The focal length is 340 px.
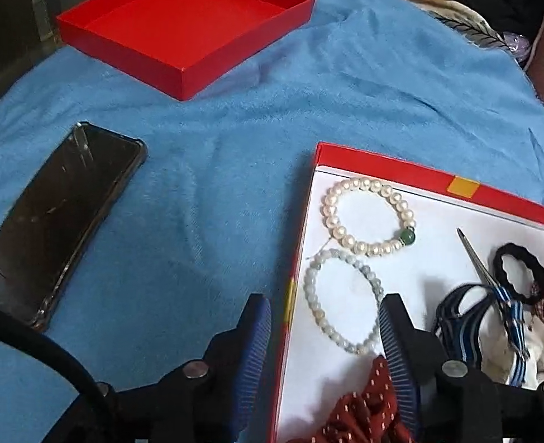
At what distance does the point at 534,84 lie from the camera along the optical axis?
0.451 m

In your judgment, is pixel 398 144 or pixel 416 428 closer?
pixel 416 428

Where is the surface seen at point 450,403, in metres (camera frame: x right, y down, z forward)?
(0.039, 0.042, 0.062)

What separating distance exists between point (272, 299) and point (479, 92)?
1.268 ft

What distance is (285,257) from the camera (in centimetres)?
22.0

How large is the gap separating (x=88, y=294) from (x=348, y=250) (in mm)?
175

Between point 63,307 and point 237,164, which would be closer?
point 63,307

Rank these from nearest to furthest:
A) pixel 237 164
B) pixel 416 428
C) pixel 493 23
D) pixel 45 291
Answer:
pixel 416 428, pixel 45 291, pixel 237 164, pixel 493 23

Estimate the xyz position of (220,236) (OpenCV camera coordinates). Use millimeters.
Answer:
(-34, 10, 224)

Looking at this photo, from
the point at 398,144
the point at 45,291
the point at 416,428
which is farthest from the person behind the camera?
the point at 398,144

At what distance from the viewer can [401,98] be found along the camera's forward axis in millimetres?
325

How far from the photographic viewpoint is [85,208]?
215 millimetres

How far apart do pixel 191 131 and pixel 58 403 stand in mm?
222

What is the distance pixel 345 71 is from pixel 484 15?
14.24 inches

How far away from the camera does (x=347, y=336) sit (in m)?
0.195

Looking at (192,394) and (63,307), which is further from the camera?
(63,307)

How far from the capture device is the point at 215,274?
21.0 cm

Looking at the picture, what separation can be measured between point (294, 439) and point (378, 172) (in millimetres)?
198

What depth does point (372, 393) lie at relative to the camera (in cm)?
15.3

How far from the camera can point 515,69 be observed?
0.409 metres

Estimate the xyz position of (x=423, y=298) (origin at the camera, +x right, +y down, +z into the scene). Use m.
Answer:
(0.101, 0.053, 0.212)

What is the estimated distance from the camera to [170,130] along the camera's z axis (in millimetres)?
268

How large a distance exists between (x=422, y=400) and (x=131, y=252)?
19.4cm
